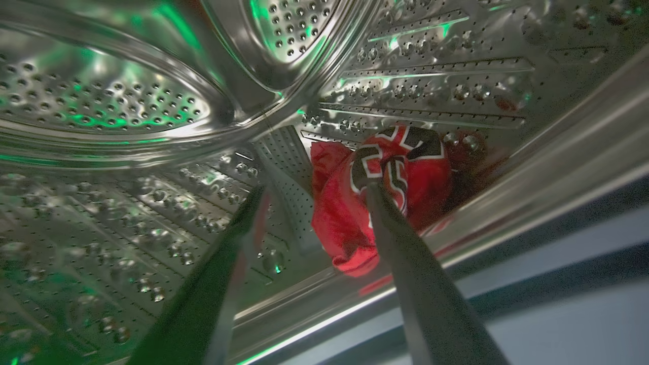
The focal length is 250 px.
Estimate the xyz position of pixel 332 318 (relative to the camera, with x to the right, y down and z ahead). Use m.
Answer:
(0.007, 0.102, 0.180)

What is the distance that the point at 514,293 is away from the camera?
126mm

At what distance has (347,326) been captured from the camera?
0.175 metres

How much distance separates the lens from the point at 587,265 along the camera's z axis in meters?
0.103

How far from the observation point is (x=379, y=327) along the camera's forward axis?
0.552ft

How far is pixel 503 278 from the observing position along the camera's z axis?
0.425 feet

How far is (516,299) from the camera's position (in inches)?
4.91

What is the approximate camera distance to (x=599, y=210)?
0.100 metres

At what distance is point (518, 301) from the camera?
0.124 metres

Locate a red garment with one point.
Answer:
[345, 208]
